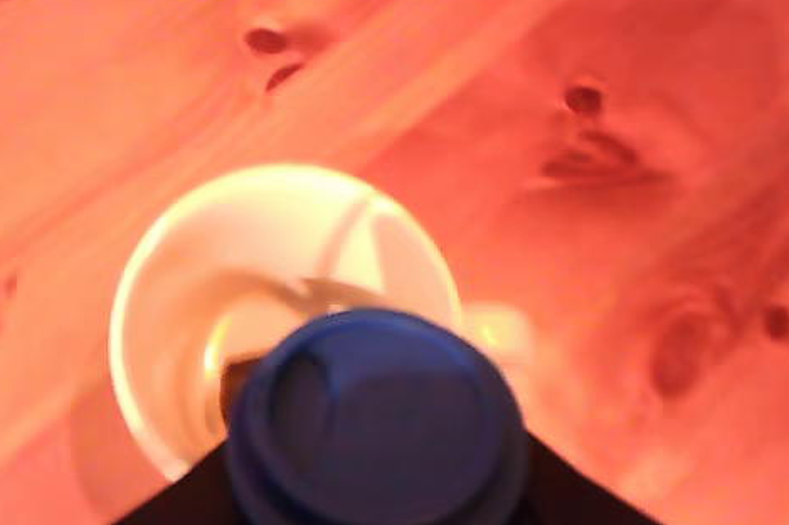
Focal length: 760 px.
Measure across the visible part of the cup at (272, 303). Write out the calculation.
Actual size ~ 8.0 cm
Endpoints: (110, 358), (437, 248)
Size in the image = sqrt((437 - 110)**2 + (358 - 248)**2) = 345 px
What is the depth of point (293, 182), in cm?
19.0
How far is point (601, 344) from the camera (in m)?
0.27
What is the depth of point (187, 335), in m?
0.22
